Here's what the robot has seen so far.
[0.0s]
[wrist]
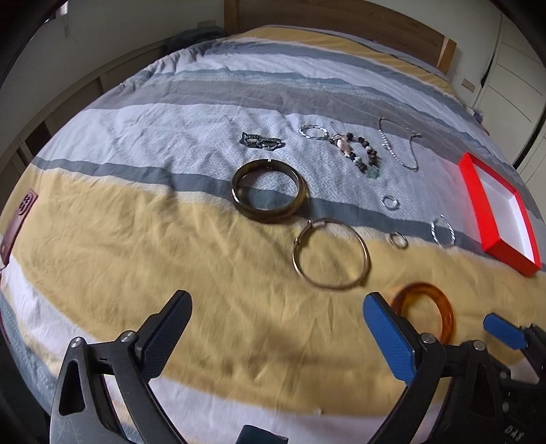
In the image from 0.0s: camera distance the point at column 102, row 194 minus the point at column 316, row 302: 3.3 centimeters
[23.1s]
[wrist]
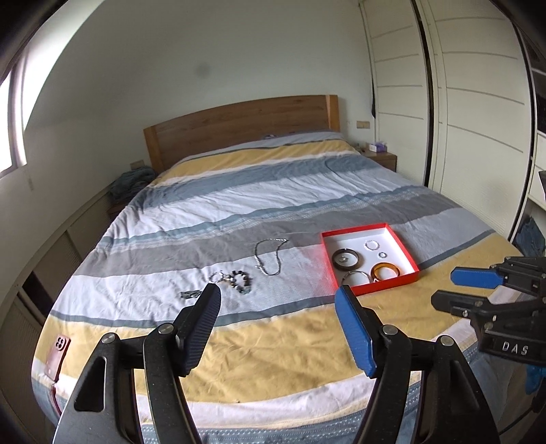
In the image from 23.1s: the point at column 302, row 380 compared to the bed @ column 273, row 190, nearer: the point at column 302, row 380
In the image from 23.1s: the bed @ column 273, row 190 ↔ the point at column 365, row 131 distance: 168.1 centimeters
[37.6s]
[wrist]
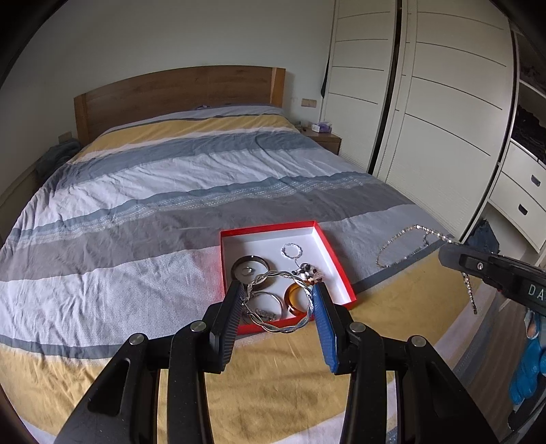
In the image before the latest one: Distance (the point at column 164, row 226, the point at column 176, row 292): 42.5 centimeters
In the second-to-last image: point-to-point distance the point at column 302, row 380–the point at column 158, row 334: 30.3 centimeters
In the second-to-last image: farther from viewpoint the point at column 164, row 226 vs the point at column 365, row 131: the point at column 365, row 131
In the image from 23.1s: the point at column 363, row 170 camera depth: 111.8 centimeters
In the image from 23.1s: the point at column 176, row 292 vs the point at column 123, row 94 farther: the point at column 123, row 94
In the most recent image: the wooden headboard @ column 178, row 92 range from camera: 124.2 centimeters
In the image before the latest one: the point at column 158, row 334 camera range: 7.2 centimeters
